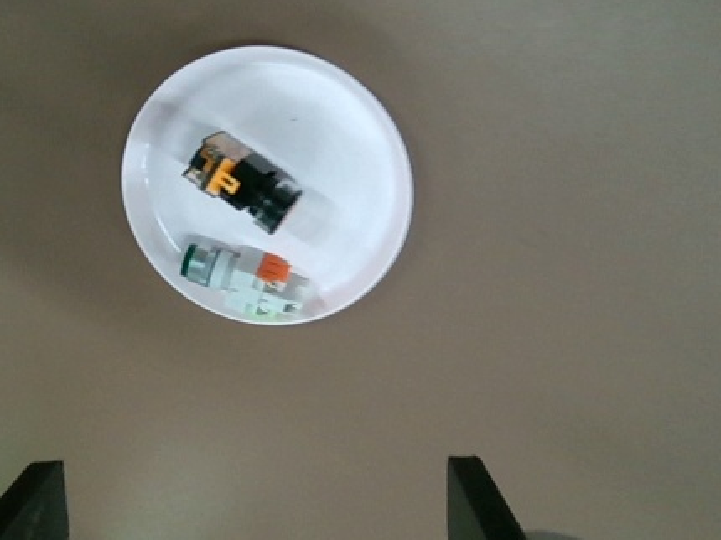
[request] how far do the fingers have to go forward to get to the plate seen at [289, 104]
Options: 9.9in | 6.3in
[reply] 9.9in
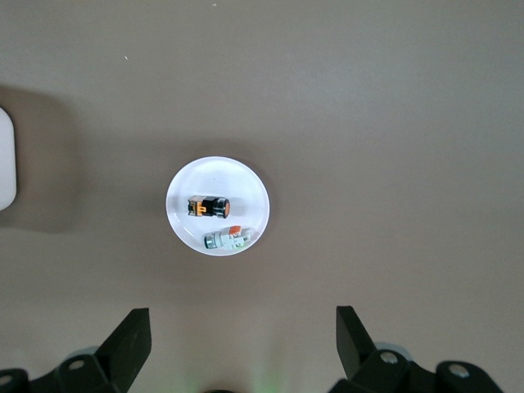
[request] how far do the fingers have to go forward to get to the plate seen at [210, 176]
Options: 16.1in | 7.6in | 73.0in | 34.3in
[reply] 16.1in
